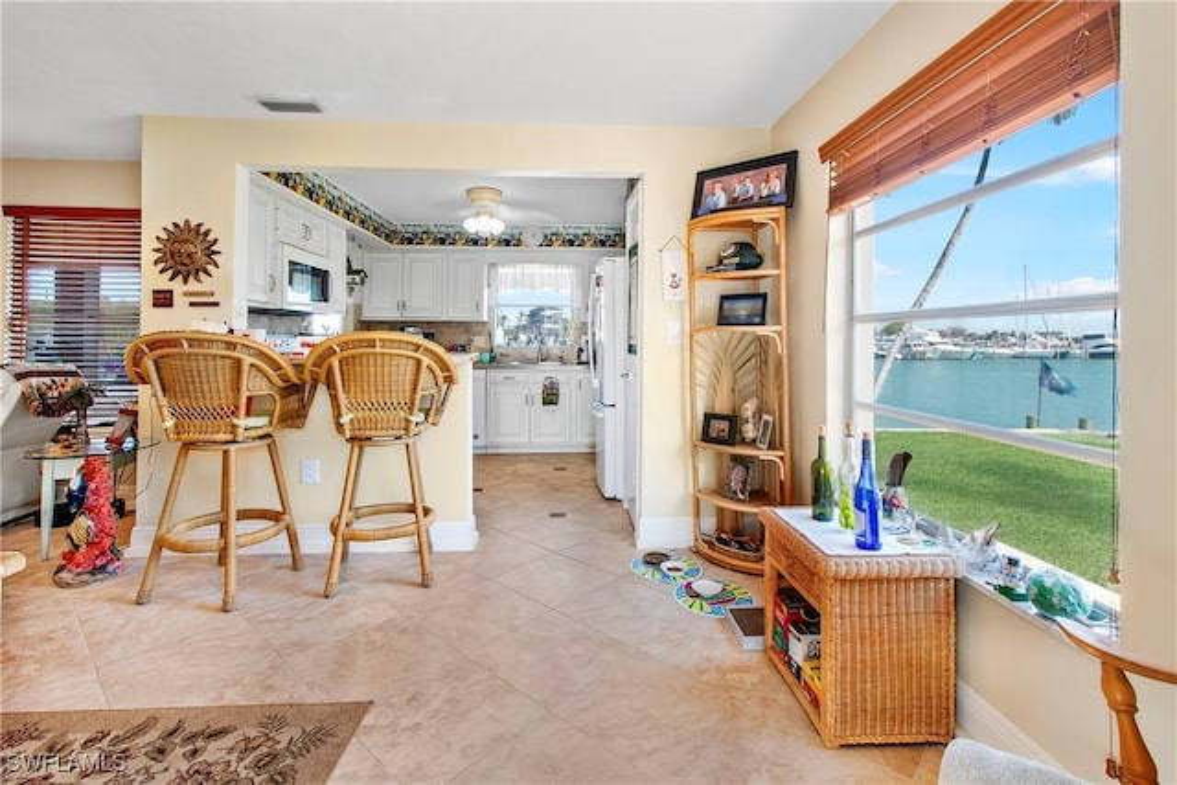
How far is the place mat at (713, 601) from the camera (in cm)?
236.1
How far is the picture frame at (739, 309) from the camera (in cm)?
283.8
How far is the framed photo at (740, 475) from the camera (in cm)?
283.4
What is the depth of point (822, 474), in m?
1.868
